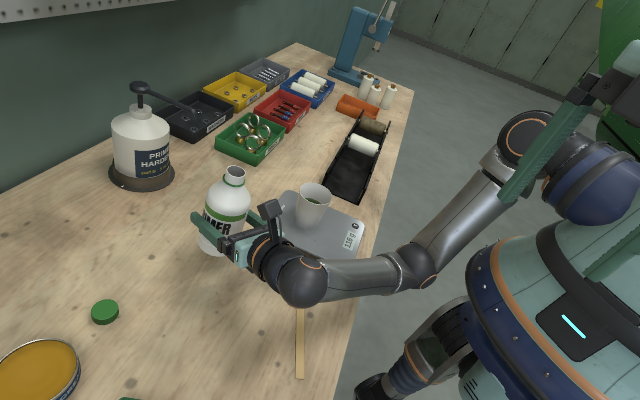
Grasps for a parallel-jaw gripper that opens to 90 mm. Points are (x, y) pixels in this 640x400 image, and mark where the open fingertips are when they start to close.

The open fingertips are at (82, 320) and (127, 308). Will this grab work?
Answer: Yes

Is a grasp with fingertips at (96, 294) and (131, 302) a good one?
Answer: No

